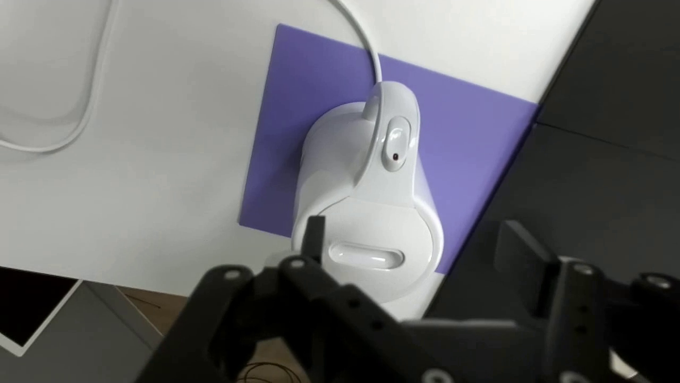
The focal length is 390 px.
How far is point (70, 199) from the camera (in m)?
0.508
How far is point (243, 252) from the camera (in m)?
0.551
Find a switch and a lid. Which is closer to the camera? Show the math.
Switch: pixel (398, 141), depth: about 27.3 cm
Lid: pixel (377, 234), depth: about 30.4 cm
Comparison: 27.3 < 30.4
Answer: switch
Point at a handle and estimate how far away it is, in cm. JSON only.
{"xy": [395, 103], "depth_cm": 28.7}
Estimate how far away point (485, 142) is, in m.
0.456
